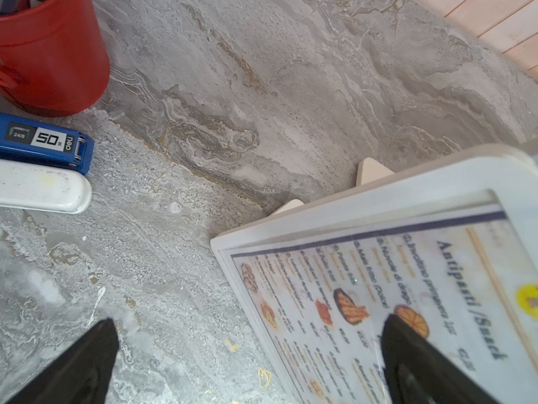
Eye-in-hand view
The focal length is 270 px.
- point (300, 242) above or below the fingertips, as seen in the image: Above
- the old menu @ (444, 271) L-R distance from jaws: 3.2 inches right
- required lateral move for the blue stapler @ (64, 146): Left
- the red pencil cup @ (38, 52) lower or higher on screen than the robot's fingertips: Higher
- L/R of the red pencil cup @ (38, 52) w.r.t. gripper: Left
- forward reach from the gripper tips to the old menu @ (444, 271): 0.8 inches
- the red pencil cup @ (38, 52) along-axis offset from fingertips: 4.4 inches
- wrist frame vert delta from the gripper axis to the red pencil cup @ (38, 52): 3.0 inches up
